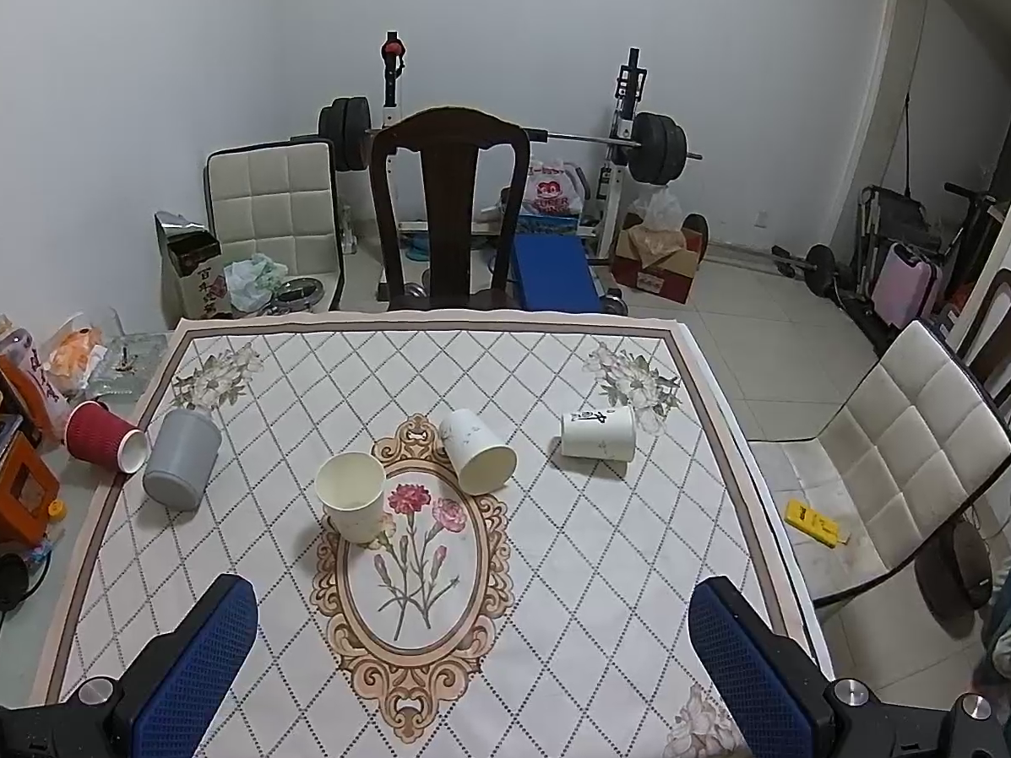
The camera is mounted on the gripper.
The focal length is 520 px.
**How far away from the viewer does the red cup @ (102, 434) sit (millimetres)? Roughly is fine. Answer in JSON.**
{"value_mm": 570}

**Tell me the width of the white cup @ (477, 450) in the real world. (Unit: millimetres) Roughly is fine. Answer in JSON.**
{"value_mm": 62}

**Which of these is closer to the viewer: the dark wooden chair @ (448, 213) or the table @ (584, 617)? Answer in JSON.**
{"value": "table"}

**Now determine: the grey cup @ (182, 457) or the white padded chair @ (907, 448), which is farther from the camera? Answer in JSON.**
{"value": "white padded chair"}

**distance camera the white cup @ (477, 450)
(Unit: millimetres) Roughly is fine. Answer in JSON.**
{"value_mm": 576}

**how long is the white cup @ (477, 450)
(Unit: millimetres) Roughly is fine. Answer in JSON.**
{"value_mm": 106}

